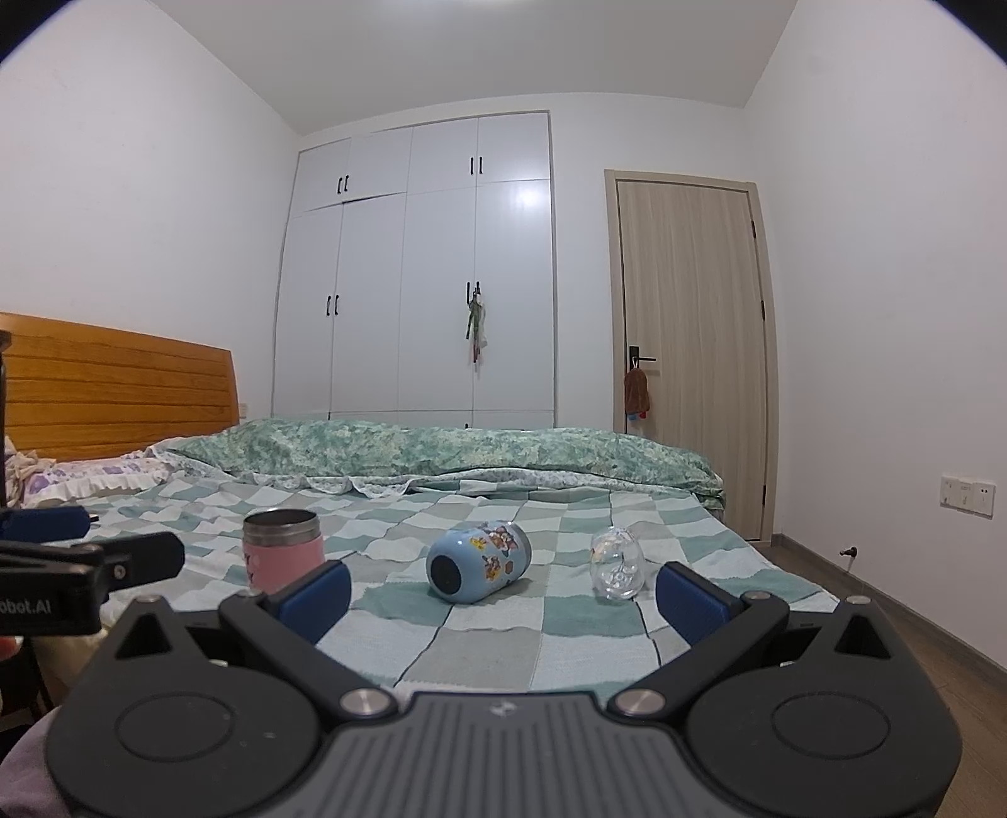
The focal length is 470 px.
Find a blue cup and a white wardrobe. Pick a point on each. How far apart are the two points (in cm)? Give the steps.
Blue cup: at (479, 560), depth ≈ 48.1 cm
White wardrobe: at (416, 277), depth ≈ 244.1 cm
Offset across the image ≈ 118.7 cm
Depth offset = 244.1 − 48.1 = 196.0 cm
Straight-line distance = √(offset across the image² + depth offset²) = √(118.7² + 196.0²) = 229.1 cm
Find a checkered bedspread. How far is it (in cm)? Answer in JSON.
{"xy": [586, 636], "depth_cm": 39.9}
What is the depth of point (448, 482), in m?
1.179
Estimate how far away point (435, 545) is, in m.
0.501
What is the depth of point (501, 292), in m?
2.385
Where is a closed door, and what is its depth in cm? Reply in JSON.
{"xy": [690, 353], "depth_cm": 227.1}
